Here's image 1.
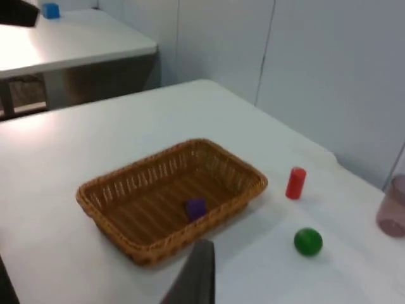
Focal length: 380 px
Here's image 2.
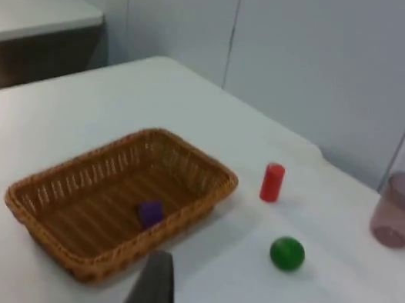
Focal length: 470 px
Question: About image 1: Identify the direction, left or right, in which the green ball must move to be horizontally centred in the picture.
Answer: Left.

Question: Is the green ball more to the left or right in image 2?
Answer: Right.

